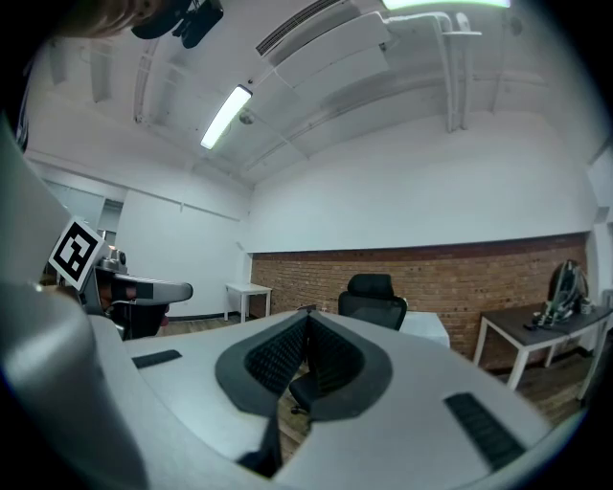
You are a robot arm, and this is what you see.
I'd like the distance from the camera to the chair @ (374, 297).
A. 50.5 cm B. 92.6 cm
B
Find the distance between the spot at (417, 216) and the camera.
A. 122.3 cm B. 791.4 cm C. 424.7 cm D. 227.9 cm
A
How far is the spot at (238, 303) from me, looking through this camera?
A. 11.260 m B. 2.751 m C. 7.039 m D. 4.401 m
B
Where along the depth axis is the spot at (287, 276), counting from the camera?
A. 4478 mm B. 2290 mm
B
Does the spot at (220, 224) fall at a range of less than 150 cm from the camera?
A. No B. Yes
A
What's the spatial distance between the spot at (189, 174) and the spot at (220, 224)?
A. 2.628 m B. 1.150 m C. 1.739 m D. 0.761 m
B
